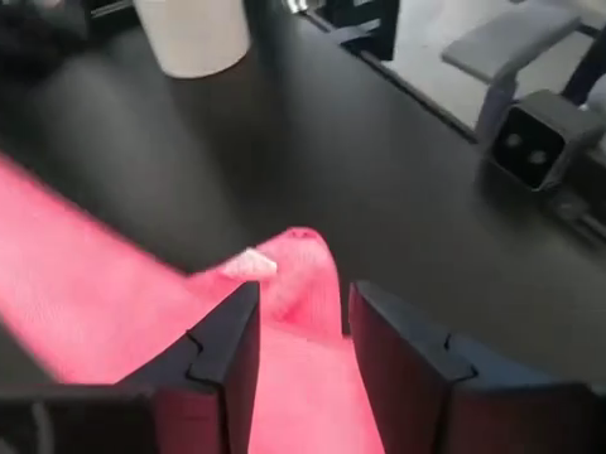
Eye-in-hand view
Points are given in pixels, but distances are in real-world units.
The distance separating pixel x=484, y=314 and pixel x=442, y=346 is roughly 0.165 m.
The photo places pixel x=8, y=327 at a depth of 0.228 m.
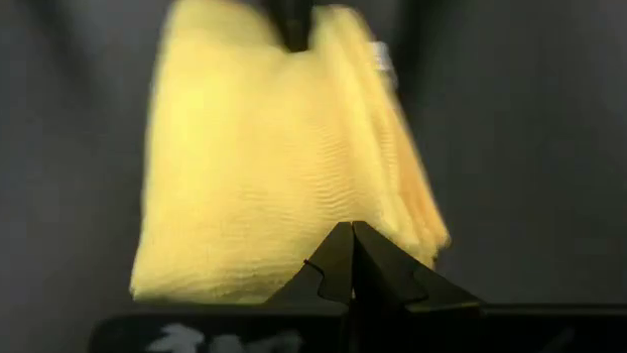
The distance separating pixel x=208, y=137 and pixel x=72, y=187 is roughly 0.065 m.
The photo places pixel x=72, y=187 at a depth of 0.140 m.
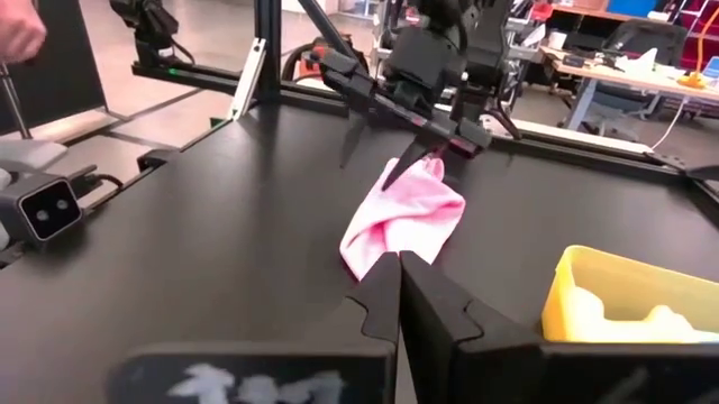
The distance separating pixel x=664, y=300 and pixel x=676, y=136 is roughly 3.898 m.
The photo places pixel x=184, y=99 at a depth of 2.914 m.
